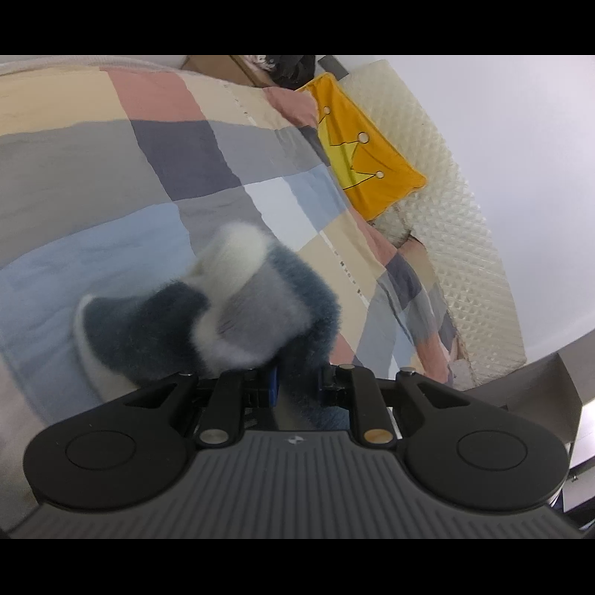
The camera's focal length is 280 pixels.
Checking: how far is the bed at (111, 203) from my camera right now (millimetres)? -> 260
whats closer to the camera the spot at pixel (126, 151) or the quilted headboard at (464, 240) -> spot at pixel (126, 151)
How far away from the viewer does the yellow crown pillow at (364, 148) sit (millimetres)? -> 1016
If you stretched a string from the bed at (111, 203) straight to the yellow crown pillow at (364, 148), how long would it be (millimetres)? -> 1013
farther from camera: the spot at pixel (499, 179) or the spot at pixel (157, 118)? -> spot at pixel (499, 179)
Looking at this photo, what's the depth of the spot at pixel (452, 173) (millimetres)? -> 1058
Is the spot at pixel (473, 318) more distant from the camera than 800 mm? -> yes
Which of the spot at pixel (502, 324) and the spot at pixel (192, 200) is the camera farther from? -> spot at pixel (502, 324)
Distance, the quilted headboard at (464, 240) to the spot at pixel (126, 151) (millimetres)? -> 1321
